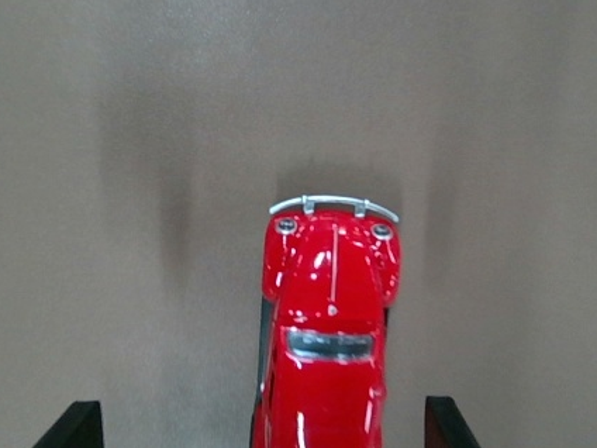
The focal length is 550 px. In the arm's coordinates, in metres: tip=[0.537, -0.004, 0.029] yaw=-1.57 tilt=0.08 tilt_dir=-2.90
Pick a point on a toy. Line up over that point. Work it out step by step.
Toy: at (332, 247)
Going straight down, the gripper lands at: (267, 406)
Gap right in the picture ≈ 0.021 m
Gap up in the picture ≈ 0.048 m
Picture right, in the arm's axes = (cos(yaw), sin(yaw)) = (cos(-1.57), sin(-1.57)) = (0.001, -1.000)
Picture up, in the arm's axes = (-sin(yaw), cos(yaw)) = (1.000, 0.001)
Move = gap right · picture right + gap up · picture up = 0.021 · (0.001, -1.000) + 0.048 · (1.000, 0.001) = (0.048, -0.021) m
Target = tip + move = (0.537, -0.004) + (0.048, -0.021) = (0.585, -0.025) m
Distance to move = √(0.048² + (-0.021)²) = 0.052 m
Already lined up (within 0.02 m)? 0.052 ≥ 0.02, so no
